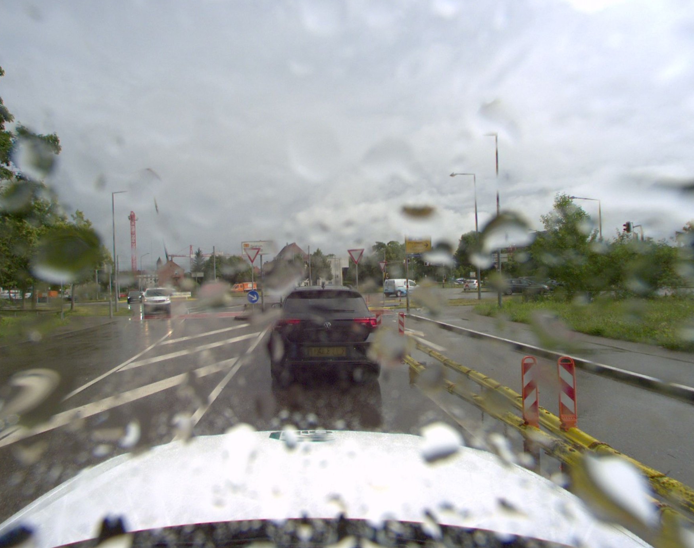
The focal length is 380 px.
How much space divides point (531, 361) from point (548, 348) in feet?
17.4

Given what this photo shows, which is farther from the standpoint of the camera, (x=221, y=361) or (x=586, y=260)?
(x=586, y=260)

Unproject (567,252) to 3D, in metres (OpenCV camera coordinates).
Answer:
(11.67, -1.12, 22.71)

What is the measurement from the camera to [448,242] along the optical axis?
2291 cm

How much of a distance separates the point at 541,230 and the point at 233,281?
17980mm

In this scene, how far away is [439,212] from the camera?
885 inches

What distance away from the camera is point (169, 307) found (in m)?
26.6

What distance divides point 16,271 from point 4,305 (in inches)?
977

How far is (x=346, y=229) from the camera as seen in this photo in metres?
18.5

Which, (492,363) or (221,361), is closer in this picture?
(492,363)

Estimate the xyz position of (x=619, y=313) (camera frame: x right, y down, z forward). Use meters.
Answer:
(9.05, 1.33, 14.43)

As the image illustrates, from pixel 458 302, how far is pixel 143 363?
79.9ft

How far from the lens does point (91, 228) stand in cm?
3149

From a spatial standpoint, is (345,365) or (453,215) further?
(453,215)

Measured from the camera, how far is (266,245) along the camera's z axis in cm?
2208

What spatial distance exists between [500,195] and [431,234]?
518 cm

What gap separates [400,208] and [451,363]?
53.8 feet

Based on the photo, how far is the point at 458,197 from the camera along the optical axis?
22.6 meters

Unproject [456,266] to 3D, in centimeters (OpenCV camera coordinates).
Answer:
(601, -37, 2289)

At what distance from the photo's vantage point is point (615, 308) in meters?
16.0

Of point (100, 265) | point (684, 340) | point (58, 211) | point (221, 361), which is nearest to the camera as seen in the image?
point (221, 361)

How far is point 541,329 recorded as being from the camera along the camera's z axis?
11906 millimetres

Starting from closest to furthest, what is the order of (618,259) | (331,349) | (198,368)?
(331,349) → (198,368) → (618,259)
